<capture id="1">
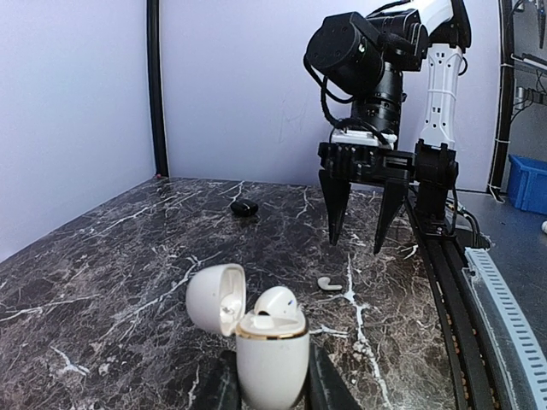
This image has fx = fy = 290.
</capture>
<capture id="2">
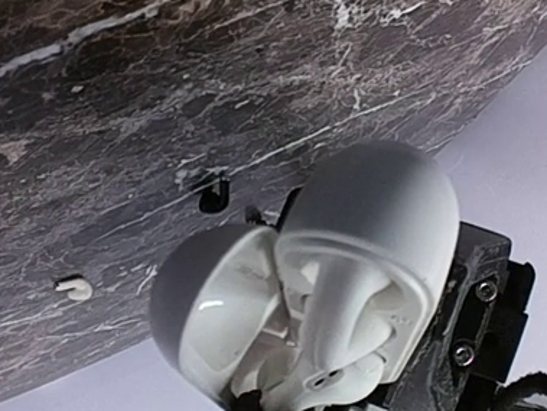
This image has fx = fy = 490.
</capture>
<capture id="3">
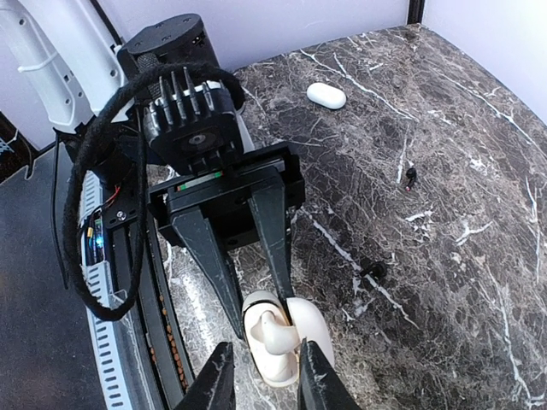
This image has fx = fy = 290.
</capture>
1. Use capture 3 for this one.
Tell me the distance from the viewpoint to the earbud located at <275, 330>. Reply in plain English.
The depth is 5.0 inches.
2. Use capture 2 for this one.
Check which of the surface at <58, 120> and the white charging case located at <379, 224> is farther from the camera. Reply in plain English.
The surface at <58, 120>, I'd say.
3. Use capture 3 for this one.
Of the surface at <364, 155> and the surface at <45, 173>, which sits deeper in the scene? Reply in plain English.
The surface at <45, 173> is the more distant one.
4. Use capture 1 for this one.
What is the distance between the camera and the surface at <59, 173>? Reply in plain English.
21.8 inches or so.
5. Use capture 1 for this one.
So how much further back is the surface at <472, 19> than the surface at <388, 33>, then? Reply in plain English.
Just about 9.8 inches.
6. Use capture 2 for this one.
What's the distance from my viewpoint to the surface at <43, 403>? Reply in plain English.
Estimated at 24.7 inches.
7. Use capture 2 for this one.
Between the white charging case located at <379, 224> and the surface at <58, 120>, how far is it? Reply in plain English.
roughly 5.8 inches
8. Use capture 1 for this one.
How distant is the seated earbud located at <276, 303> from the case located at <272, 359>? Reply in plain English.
1.1 inches
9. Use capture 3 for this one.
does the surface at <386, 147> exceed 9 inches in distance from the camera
Yes
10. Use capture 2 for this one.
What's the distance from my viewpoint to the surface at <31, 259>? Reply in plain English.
It's 10.2 inches away.
